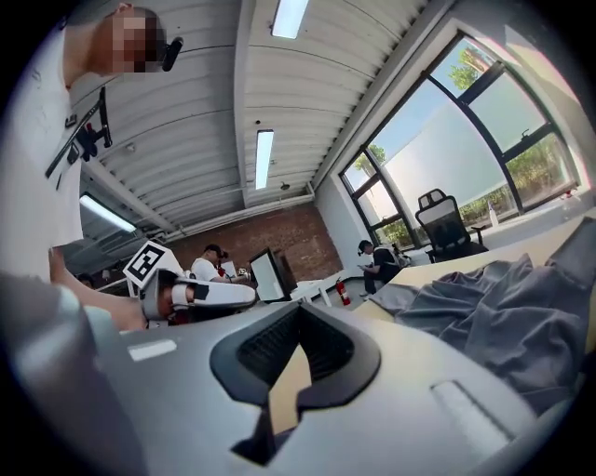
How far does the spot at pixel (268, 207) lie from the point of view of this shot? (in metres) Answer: 3.257
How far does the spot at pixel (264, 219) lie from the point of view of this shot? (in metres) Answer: 3.464
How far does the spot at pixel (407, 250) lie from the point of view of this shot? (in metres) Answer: 2.206
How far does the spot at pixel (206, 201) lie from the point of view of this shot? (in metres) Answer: 2.521
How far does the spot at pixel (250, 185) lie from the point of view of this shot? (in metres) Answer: 2.734
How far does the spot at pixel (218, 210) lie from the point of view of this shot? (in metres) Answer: 3.039
